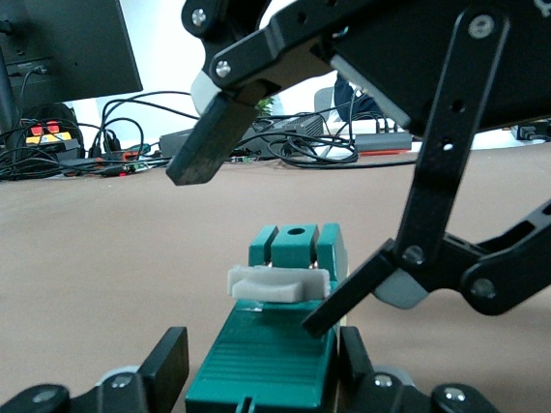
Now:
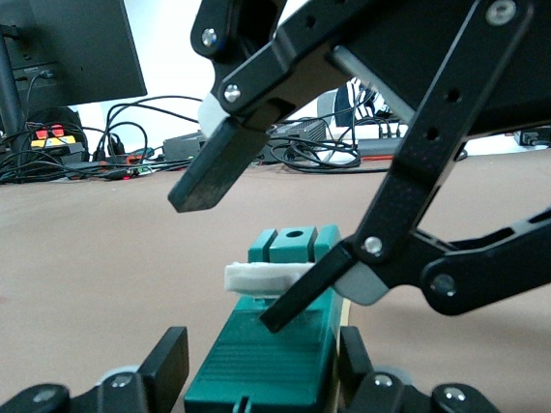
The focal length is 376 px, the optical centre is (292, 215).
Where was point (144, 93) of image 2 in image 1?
[139, 88]
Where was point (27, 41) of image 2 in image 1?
[20, 36]
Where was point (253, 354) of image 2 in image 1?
[254, 353]
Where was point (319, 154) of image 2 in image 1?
[316, 149]
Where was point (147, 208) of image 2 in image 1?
[144, 205]
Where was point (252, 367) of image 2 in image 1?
[253, 366]
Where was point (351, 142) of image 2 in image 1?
[348, 137]
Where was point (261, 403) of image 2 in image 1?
[264, 404]
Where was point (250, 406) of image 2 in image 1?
[254, 407]
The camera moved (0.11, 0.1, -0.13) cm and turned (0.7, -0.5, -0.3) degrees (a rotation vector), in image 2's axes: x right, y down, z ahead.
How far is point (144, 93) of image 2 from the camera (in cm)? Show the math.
In image 1: (139, 88)
Lens distortion: small
Corrected for the turn = (139, 88) rotated by (-0.7, 0.5, 0.3) degrees = (144, 93)
Shift in x = 144 - 144 = 0 px, too small to triangulate
Depth ≈ 81.1 cm
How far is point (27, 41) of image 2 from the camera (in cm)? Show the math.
In image 1: (20, 36)
Lens distortion: small
Corrected for the turn = (20, 36) rotated by (-0.7, 0.5, 0.3) degrees = (27, 41)
Shift in x = 27 - 27 = 0 px, too small to triangulate
Depth ≈ 81.9 cm
